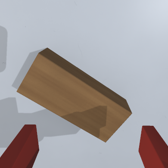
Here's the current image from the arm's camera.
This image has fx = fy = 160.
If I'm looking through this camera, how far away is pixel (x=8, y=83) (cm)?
18.2

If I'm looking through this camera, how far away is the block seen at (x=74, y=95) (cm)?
15.0

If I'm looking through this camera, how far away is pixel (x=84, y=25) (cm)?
15.8

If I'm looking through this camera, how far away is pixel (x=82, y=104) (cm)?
15.3

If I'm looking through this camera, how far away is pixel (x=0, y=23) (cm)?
16.0

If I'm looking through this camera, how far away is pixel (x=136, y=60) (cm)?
16.8

